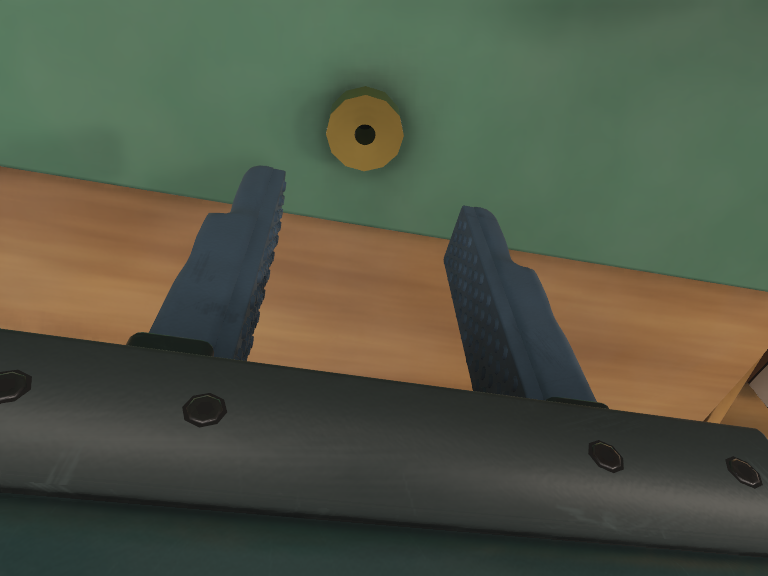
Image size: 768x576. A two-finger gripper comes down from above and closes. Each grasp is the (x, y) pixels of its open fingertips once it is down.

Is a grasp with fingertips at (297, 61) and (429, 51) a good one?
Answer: No

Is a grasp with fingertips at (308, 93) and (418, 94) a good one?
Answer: Yes

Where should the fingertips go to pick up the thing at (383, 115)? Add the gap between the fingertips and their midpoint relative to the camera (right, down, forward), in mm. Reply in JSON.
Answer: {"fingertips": [[302, 122], [425, 122]], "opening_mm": 53, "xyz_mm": [-9, -72, 221]}

